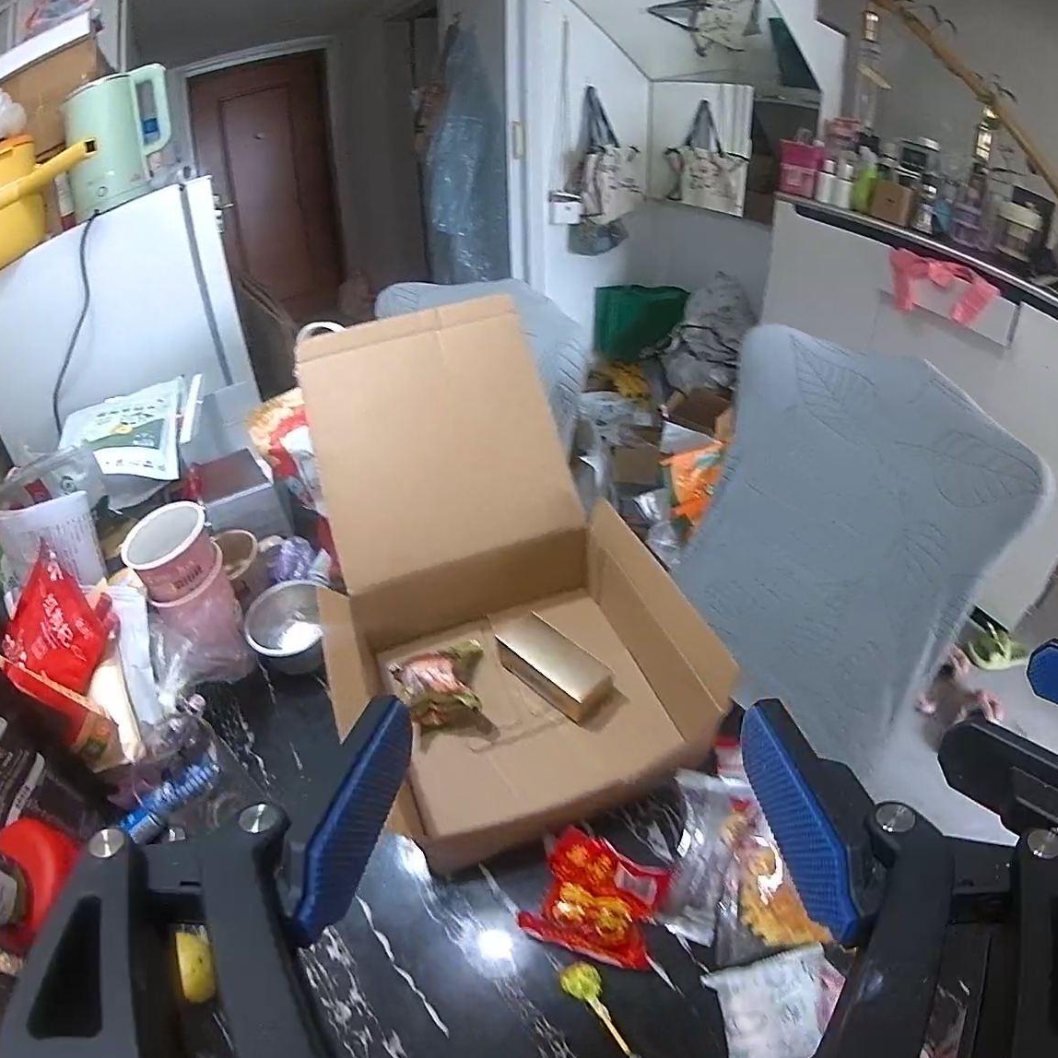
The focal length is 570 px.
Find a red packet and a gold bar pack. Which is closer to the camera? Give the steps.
Red packet: at (597, 894), depth: about 34.5 cm
Gold bar pack: at (553, 666), depth: about 46.7 cm
Compare the depths: 34.5 < 46.7
Answer: red packet
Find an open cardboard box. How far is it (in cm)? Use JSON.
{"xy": [666, 640], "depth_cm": 44.5}
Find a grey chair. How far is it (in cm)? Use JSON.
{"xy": [860, 519], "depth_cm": 64.5}
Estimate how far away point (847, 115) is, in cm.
126.7
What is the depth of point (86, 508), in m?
0.409
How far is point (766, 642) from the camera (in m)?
0.741
